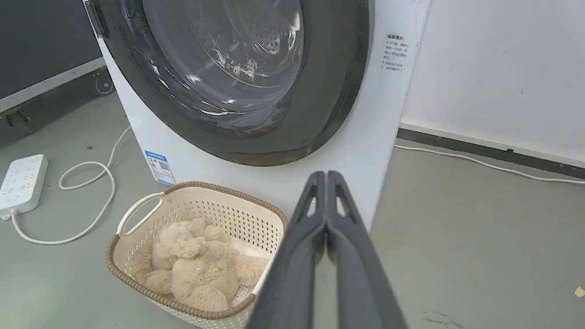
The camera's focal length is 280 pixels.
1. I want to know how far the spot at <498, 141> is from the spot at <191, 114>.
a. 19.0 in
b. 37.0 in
b. 37.0 in
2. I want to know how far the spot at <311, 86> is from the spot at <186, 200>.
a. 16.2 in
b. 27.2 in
a. 16.2 in
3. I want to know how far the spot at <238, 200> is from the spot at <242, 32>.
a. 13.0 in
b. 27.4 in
a. 13.0 in
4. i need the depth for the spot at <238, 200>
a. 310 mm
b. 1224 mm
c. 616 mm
c. 616 mm
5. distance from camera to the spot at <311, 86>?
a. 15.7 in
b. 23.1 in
a. 15.7 in
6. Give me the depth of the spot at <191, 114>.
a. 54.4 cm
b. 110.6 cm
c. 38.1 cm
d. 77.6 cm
a. 54.4 cm
